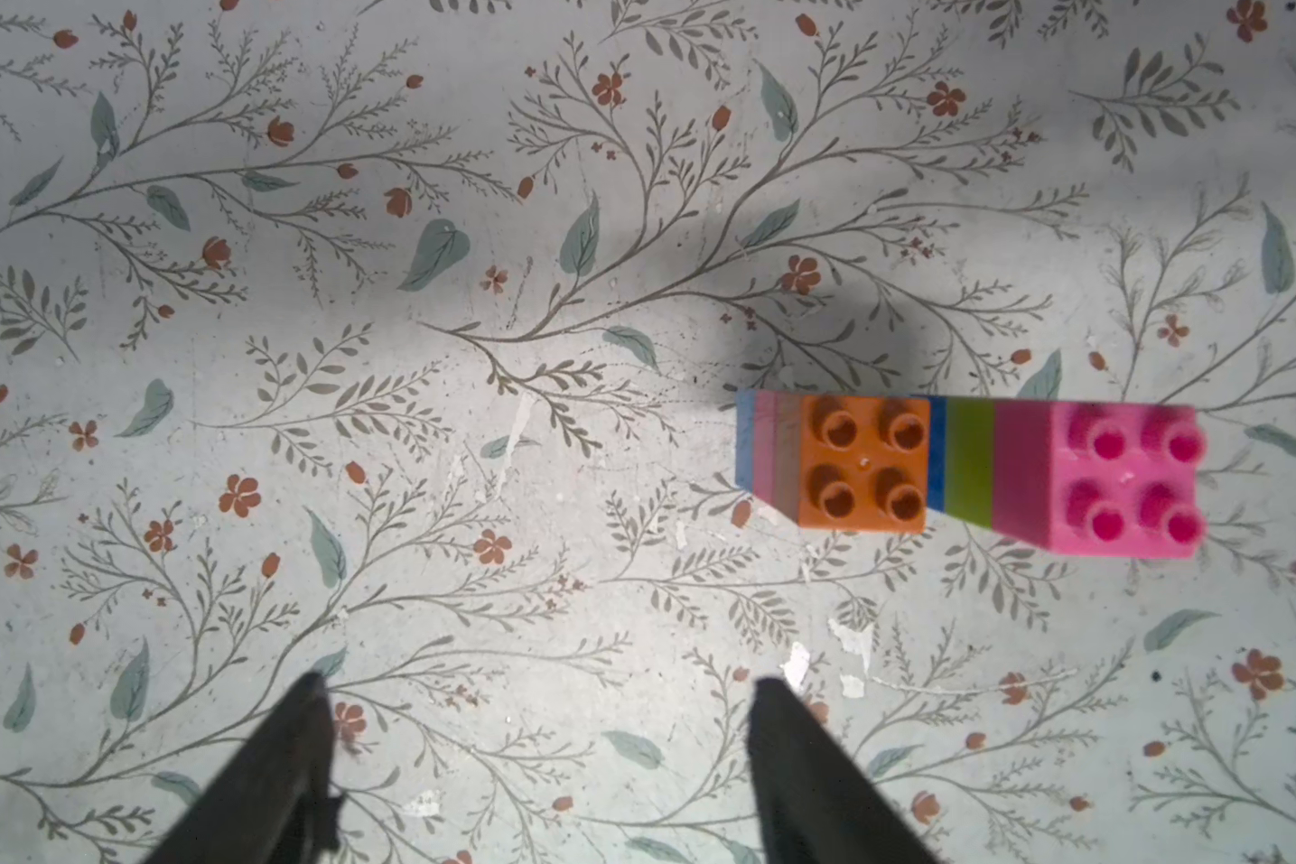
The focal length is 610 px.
### In this picture, how far from the camera is the pink lego brick at (1092, 465)?
The range from the camera to the pink lego brick at (1092, 465) is 13.2 cm.

### Estimate, in the real 3D scene, the distance from the orange brick at (862, 435) to the pink lego brick at (1092, 465).
Measured point to point, the orange brick at (862, 435) and the pink lego brick at (1092, 465) are 4.5 cm apart.

### Give your best guess for how wide the orange brick at (862, 435) is.
The orange brick at (862, 435) has a width of 3.1 cm.

